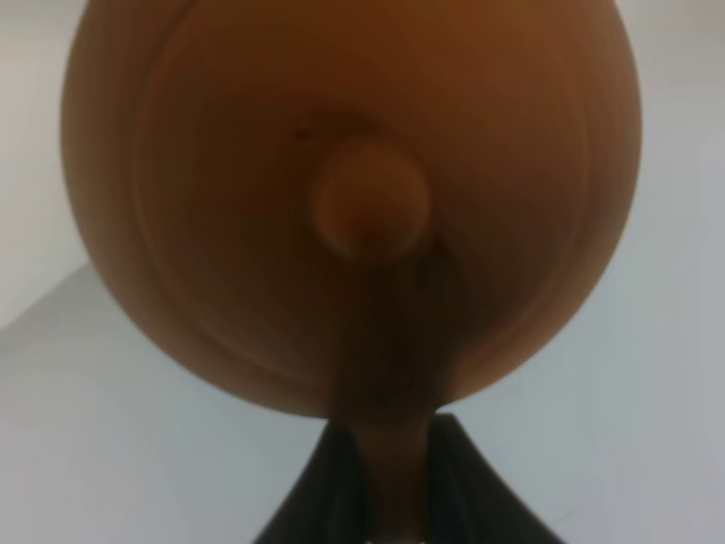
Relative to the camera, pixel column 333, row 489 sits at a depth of 9.1 centimetres.
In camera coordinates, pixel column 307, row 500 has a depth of 9.0 centimetres.
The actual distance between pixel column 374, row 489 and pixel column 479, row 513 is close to 2.9 centimetres.
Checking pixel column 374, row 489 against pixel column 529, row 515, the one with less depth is pixel column 529, row 515.
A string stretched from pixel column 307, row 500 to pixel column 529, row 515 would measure 2.8 centimetres.
